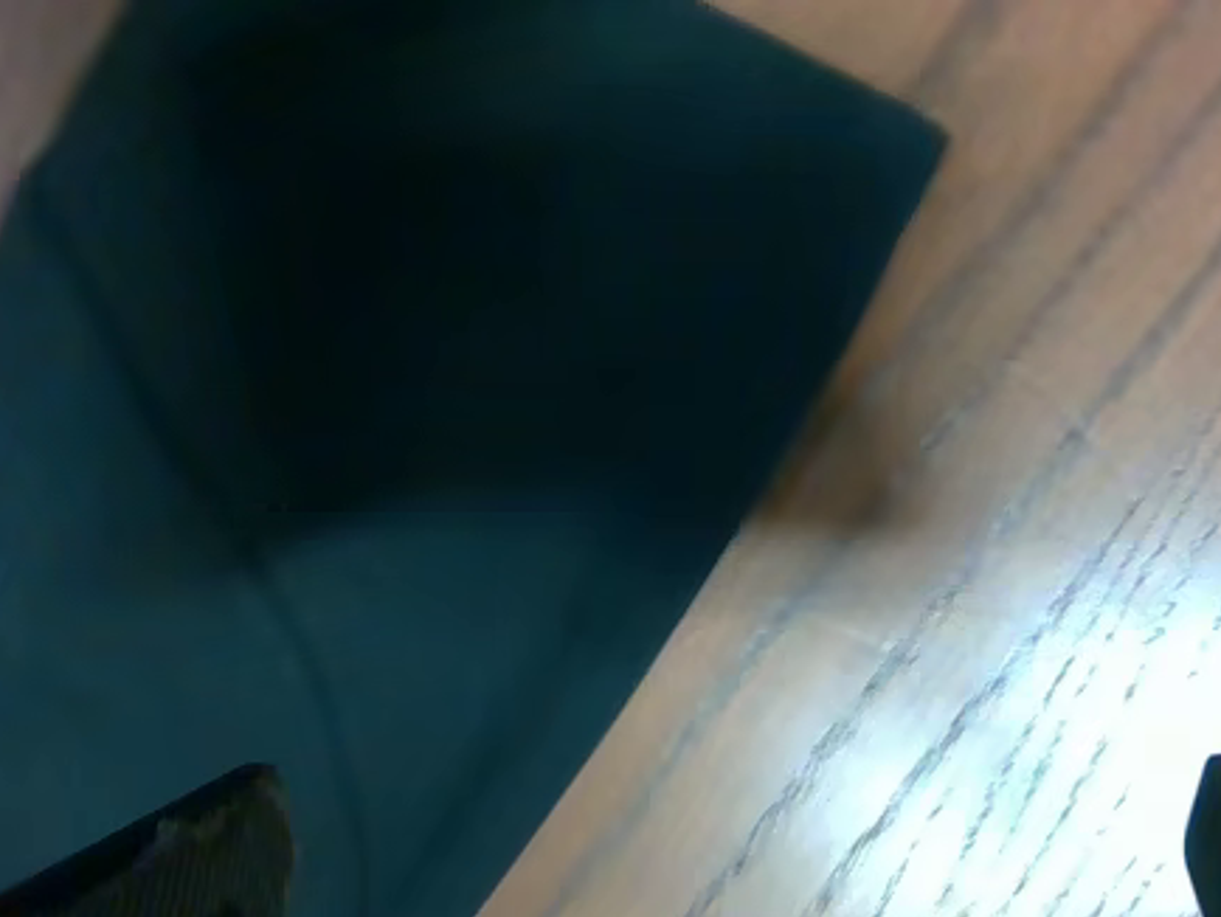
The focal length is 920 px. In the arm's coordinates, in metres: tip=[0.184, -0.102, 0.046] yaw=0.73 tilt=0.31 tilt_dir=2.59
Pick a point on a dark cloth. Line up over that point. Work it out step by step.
Dark cloth: pixel (437, 263)
Spot straight below the gripper: (765, 658)
Error right in the picture ≈ -0.055 m
Error up in the picture ≈ 0.066 m
Picture right, in the arm's axes = (cos(yaw), sin(yaw)) = (cos(0.73), sin(0.73)) = (0.745, 0.667)
Picture up, in the arm's axes = (-sin(yaw), cos(yaw)) = (-0.667, 0.745)
Move = error right × picture right + error up × picture up = -0.055 × (0.745, 0.667) + 0.066 × (-0.667, 0.745) = (-0.085, 0.012) m
New position = tip + move = (0.184, -0.102) + (-0.085, 0.012) = (0.099, -0.090) m
Length of the move = √((-0.085)² + 0.012²) = 0.086 m
Lined up before moving (within 0.02 m)? 0.086 ≥ 0.02, so no
